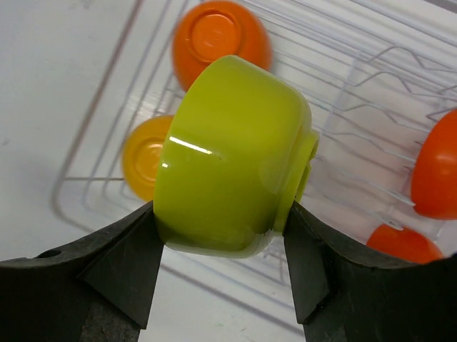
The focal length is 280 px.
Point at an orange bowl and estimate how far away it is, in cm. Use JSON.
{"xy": [218, 28], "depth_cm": 27.7}
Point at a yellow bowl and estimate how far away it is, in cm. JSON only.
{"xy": [240, 144], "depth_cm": 10.7}
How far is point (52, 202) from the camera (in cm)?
36.6
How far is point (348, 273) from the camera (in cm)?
6.3
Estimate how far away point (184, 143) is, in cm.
10.5
